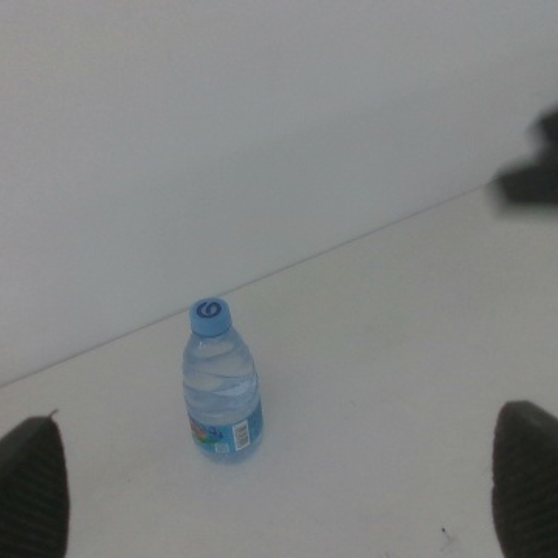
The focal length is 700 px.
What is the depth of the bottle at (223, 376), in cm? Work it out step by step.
Actual size ≈ 5.8 cm
Endpoints: (183, 381), (256, 373)
Apparent size = √((256 - 183)² + (381 - 373)²) = 73 px
Distance from the camera = focal length · actual size / apparent size = 700 · 5.8 / 73 = 55.6 cm
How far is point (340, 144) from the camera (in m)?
0.773
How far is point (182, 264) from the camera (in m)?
0.759
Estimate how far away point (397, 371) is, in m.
0.678
